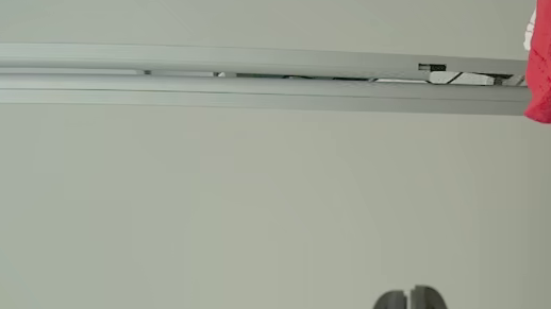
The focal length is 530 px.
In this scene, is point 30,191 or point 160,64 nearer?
point 160,64

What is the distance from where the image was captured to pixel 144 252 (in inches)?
32.44

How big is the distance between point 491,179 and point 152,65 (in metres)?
0.441

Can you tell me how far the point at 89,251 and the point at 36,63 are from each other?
0.959 ft

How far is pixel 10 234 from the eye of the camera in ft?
2.818

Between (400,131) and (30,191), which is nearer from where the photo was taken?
(400,131)

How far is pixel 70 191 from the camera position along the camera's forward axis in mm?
806

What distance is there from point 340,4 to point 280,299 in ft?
1.451

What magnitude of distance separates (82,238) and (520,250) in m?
0.638

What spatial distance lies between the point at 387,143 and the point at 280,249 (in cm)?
22.8

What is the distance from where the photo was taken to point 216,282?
82.2cm

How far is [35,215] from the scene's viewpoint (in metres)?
0.835

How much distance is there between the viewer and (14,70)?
0.703m

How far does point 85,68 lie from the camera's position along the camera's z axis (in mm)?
678

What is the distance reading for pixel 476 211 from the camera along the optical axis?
0.686 m

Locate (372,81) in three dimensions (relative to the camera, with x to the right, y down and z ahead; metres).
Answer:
(0.113, -0.086, 0.613)

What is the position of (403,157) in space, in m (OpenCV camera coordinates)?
(0.169, 0.003, 0.688)

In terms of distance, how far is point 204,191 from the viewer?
76.9 centimetres

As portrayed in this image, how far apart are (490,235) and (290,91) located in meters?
0.346

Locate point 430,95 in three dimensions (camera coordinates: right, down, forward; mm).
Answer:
(181, -72, 609)
